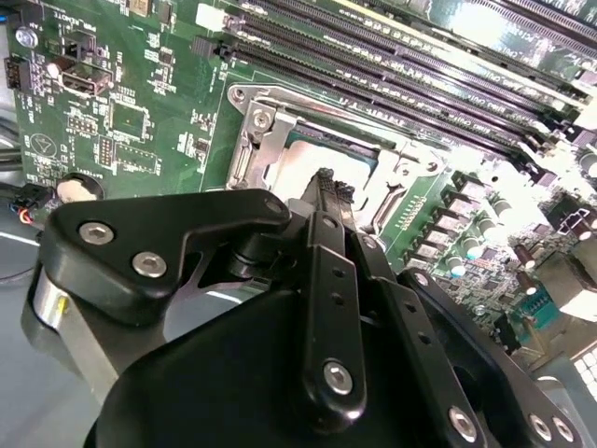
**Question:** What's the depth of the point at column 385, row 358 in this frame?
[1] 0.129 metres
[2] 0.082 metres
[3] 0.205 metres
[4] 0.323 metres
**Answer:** 2

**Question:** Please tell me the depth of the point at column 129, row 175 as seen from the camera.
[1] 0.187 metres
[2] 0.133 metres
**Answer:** 1

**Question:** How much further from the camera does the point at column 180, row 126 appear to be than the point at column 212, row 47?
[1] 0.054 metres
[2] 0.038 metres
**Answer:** 2

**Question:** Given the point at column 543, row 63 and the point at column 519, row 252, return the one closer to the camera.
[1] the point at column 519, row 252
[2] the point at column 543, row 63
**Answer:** 2

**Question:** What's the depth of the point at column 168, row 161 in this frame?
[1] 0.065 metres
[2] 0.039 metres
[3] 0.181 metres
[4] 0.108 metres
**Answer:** 3

